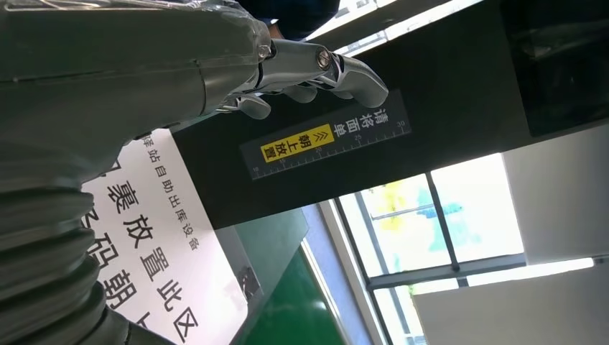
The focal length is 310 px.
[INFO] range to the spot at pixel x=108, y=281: 287 mm.
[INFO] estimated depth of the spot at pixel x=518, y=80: 298 mm.
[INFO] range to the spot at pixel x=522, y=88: 299 mm.
